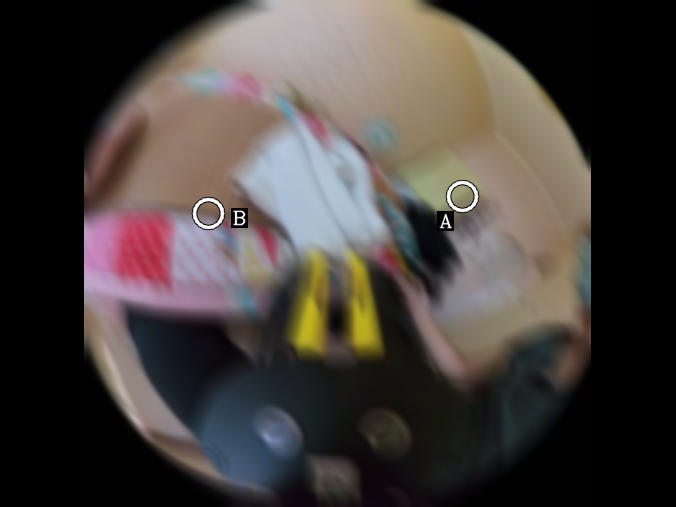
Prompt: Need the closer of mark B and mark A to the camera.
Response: Mark B is nearer the lens.

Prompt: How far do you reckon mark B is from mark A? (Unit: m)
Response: Close to 2.78 metres.

